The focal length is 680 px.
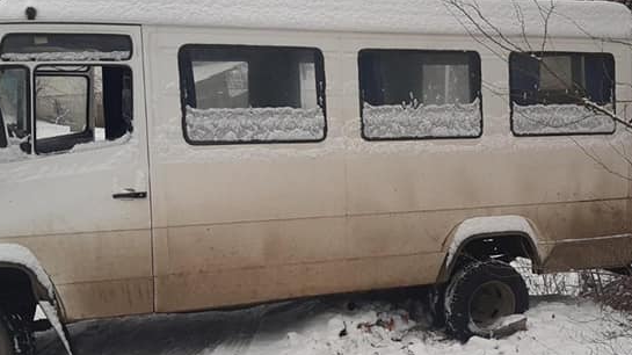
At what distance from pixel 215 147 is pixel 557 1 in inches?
125

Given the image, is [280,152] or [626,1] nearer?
[280,152]

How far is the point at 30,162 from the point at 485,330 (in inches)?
150

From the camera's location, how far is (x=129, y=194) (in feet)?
16.6

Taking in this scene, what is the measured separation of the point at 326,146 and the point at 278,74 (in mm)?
660

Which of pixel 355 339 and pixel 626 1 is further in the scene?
pixel 626 1

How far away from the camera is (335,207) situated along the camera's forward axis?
5.40 meters

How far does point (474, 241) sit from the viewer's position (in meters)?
5.89

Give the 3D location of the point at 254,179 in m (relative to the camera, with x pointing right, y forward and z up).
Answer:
(-0.46, 5.21, -0.02)

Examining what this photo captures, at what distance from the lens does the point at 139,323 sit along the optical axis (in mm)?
6608

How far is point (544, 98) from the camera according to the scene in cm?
584

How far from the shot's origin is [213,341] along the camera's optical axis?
6024mm

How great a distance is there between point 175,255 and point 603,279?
457 cm

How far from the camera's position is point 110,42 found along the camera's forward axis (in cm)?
504

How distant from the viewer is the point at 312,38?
209 inches

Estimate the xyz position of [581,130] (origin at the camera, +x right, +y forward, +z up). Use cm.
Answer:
(236, 589, 42)

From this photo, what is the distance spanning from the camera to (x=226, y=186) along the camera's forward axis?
517cm

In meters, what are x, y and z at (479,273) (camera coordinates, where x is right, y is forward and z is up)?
(1.41, 5.75, -0.83)

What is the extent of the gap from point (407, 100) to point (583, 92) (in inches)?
64.0

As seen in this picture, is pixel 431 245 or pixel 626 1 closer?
pixel 431 245

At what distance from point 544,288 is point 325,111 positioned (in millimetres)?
3761
